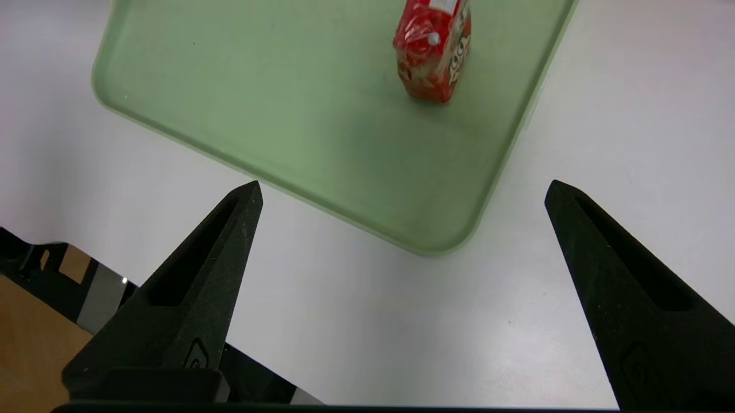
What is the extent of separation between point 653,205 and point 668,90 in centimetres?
7.5

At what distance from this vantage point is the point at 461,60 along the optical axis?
252 mm

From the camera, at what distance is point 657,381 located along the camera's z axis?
0.07 metres

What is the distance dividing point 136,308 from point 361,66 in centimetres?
25.9

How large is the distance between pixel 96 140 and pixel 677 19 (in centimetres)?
49.0

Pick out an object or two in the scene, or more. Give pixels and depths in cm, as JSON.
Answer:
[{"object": "carton", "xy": [434, 48], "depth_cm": 18.8}]

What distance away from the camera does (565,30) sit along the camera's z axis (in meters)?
0.25

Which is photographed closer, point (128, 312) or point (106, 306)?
point (128, 312)

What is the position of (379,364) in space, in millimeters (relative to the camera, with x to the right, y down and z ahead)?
(7, 119, 284)

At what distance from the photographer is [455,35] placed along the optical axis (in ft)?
0.67

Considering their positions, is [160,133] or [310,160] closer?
[310,160]

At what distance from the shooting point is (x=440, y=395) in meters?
0.27

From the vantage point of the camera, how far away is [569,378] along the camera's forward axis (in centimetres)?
24.8

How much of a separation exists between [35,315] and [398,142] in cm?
59.1

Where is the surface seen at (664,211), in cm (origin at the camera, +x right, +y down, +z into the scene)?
(18.8, 0.2, 23.6)

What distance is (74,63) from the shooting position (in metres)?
0.38

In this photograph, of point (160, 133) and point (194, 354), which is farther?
point (160, 133)

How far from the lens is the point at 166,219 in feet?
1.12
